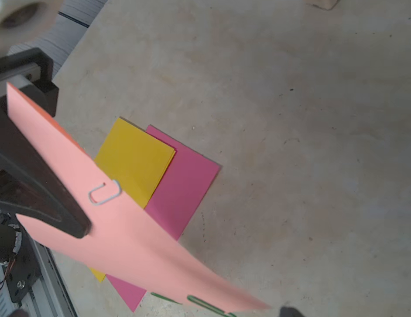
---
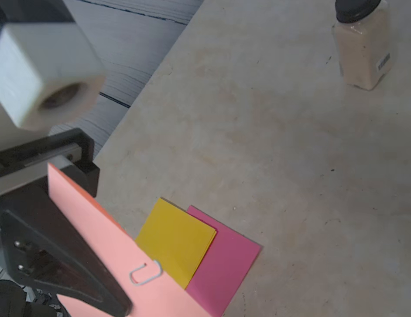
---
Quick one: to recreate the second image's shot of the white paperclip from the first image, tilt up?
Yes

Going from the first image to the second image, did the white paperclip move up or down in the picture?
Down

